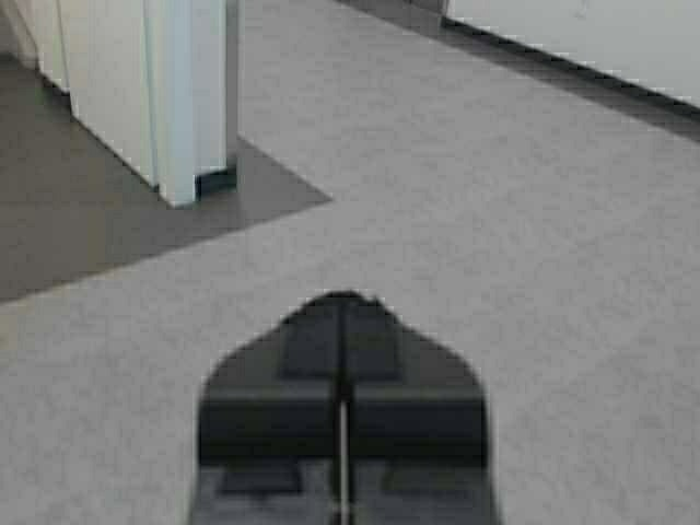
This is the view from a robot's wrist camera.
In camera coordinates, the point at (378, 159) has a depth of 280.0 cm.
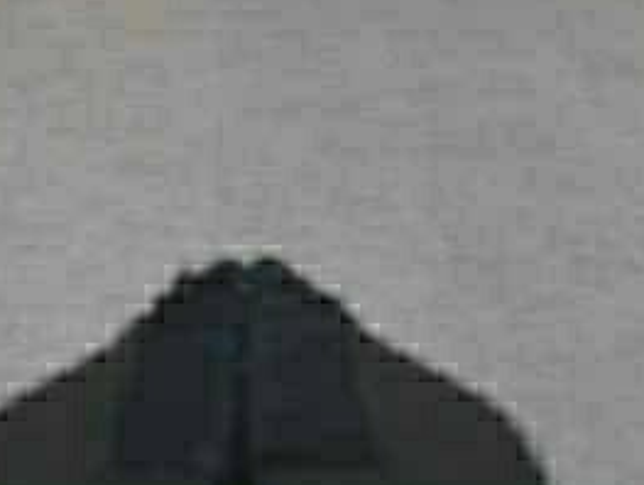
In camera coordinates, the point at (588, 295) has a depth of 223.9 cm.
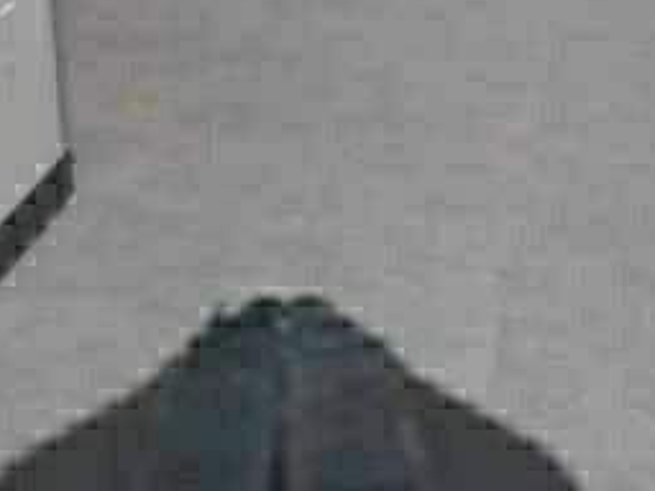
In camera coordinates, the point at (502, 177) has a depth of 281.8 cm.
